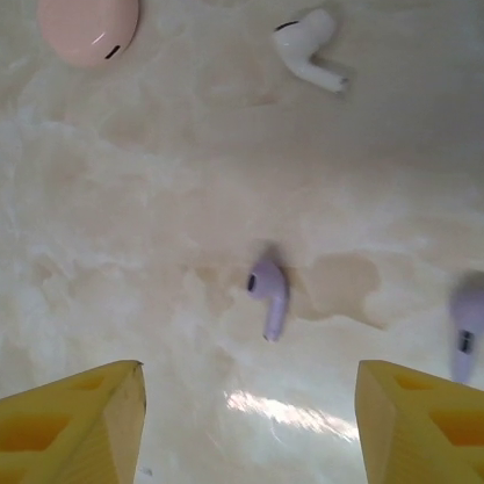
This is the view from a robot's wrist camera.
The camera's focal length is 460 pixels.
For alignment with the closed pink case at (88, 6), is a rightward move of the end effector required? Yes or no?
no
how far left-right is the purple earbud at (268, 296) relative to the hand
[meters]
right 0.008
Determine the vertical component, in the gripper camera image, of the closed pink case at (88, 6)'s offset from the gripper's pointing line. [meters]
up 0.067
How far away does the purple earbud at (268, 296) sit from the point where this was shot in meters? Digits only.
0.178
